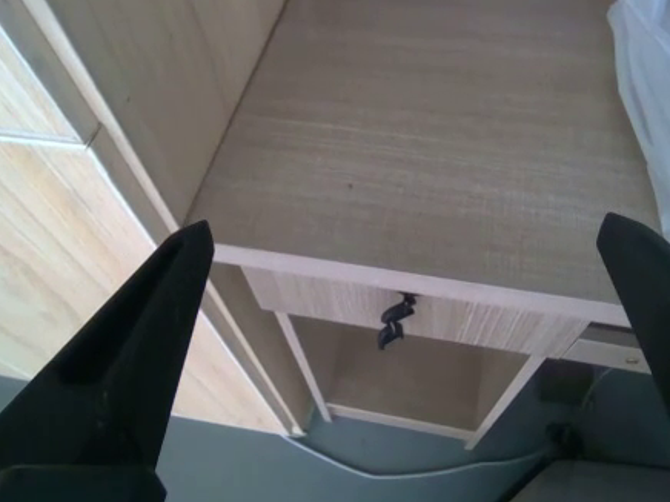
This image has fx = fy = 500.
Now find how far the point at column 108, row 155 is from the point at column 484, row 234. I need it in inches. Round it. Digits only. 9
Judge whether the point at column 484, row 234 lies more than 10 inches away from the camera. Yes.
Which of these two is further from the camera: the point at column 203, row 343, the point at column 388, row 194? point at column 203, row 343
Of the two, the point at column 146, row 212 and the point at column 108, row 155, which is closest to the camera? point at column 108, row 155
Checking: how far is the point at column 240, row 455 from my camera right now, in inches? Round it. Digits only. 32
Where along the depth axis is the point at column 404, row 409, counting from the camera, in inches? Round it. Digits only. 29
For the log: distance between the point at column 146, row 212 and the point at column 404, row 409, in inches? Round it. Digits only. 22
